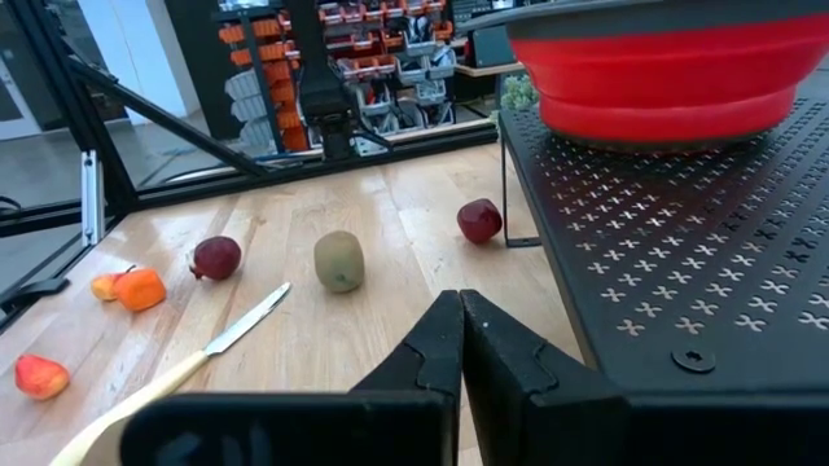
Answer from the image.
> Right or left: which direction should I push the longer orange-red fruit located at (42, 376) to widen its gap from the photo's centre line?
left
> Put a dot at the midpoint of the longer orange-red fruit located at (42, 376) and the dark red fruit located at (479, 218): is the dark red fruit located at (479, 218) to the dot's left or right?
right
